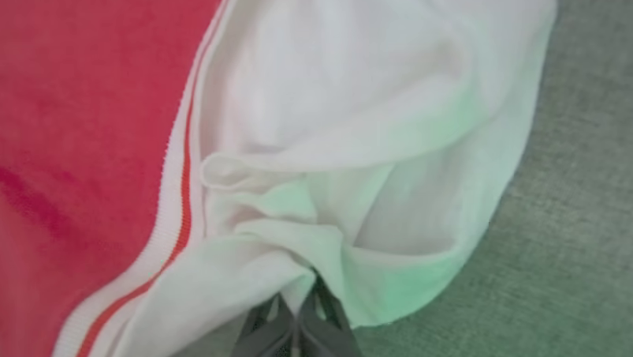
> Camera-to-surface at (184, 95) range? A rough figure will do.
5 inches
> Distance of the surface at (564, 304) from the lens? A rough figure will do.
4 inches
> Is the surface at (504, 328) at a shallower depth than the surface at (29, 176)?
yes
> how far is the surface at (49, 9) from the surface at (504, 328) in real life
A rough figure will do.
7 inches
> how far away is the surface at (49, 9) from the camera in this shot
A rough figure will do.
6 inches
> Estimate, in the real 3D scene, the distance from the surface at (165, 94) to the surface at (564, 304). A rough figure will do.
5 inches
